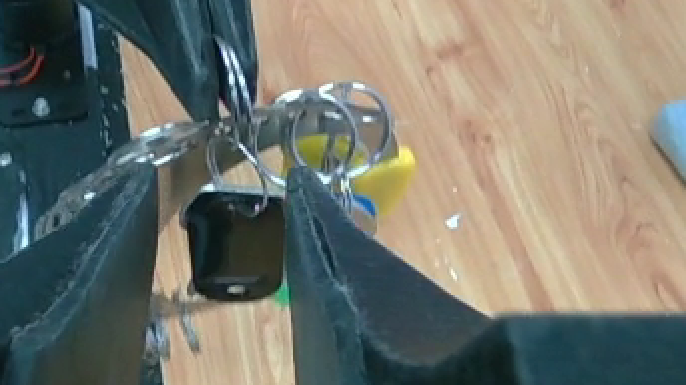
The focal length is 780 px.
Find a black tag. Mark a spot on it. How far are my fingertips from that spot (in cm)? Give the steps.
Where the fingertips would meet: pixel (219, 185), depth: about 14.9 cm
Black tag: pixel (234, 228), depth: about 16.1 cm
Forward = object depth - fingertip depth = 16.1 - 14.9 = 1.2 cm
Right of the fingertips: about 0.3 cm
Down from the fingertips: about 1.1 cm
Distance = sqrt(forward^2 + right^2 + down^2) = sqrt(1.2^2 + 0.3^2 + 1.1^2) = 1.7 cm
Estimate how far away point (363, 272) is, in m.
0.092
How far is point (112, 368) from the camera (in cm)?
10.2
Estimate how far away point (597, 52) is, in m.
0.684
